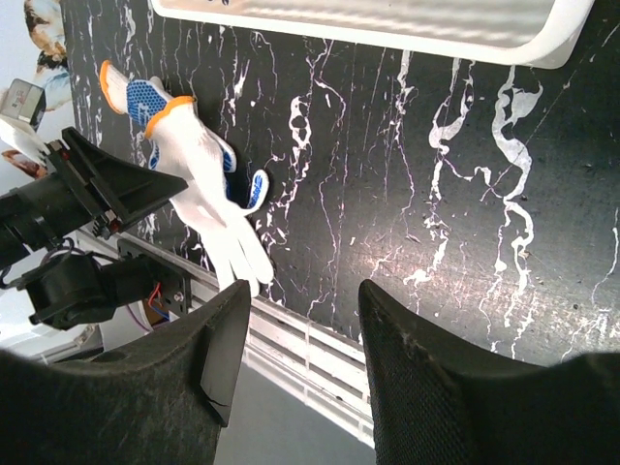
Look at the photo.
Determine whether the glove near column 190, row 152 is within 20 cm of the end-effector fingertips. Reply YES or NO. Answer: NO
